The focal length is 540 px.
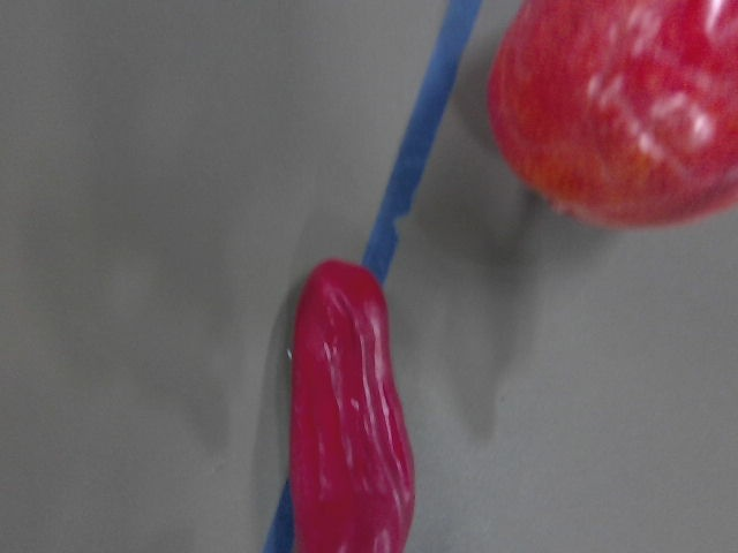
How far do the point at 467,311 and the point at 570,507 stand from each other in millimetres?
82

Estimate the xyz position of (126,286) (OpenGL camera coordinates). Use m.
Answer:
(-0.081, -0.003, -0.179)

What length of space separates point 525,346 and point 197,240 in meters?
0.117

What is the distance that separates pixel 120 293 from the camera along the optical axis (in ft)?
0.587

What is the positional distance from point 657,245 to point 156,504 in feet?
0.640

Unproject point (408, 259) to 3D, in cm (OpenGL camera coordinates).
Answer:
(1.3, 0.6, -18.0)

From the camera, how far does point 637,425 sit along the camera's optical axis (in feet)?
0.619

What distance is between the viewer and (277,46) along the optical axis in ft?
0.562

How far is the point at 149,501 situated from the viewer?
18.8cm

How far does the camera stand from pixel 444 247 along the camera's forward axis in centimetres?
18.0

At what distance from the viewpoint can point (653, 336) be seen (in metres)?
0.185

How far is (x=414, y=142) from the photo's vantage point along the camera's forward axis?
0.176 m

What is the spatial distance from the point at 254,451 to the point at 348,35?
0.470ft

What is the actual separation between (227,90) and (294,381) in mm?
97

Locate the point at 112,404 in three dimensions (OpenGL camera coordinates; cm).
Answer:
(-8.8, -4.3, -18.4)

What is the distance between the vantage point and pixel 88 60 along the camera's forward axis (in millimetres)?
170

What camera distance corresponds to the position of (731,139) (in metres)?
0.114

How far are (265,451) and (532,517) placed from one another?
98 millimetres
